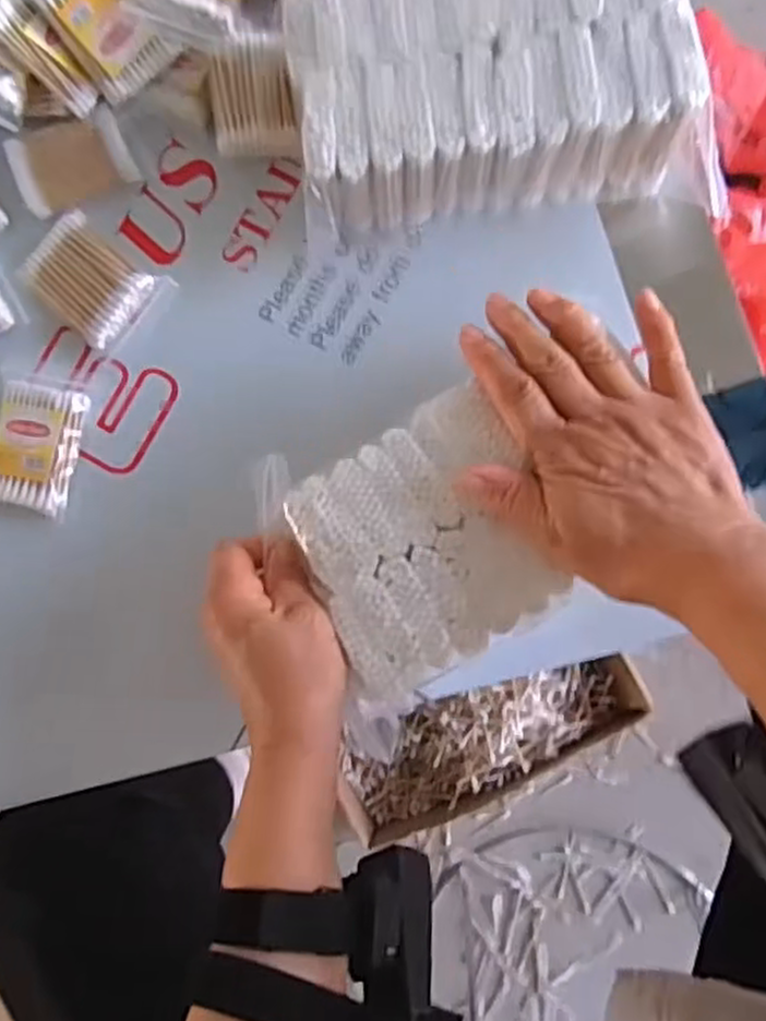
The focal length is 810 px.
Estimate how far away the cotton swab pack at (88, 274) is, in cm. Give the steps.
Endpoints: (40, 242), (140, 322)
Physical size ≈ 7.9 cm
Apparent size = sqrt((140 - 40)^2 + (322 - 242)^2) = 128 px
Depth = focal length * physical size / apparent size = 810 * 7.9 / 128 = 50.0 cm
